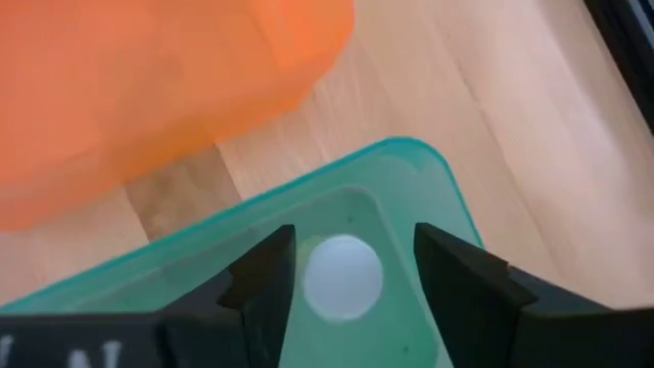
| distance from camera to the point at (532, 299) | 61 mm |
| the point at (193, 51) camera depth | 165 mm |
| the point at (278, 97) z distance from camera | 170 mm |
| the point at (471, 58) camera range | 193 mm |
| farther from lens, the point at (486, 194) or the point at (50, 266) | The point at (486, 194) |
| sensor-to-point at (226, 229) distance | 160 mm |
